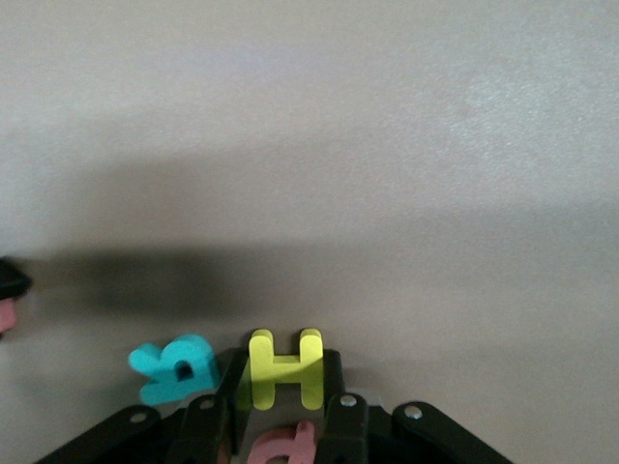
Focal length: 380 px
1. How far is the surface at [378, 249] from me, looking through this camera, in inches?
6.1in
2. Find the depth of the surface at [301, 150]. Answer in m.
0.153m
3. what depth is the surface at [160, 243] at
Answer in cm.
16.4cm
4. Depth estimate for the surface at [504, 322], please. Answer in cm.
15.1cm
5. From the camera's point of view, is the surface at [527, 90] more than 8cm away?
Yes
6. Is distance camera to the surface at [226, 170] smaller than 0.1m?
No
